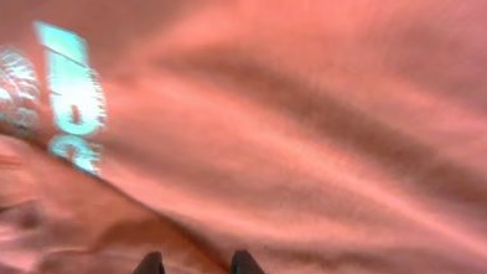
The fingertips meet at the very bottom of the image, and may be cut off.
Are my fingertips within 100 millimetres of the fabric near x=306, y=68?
Yes.
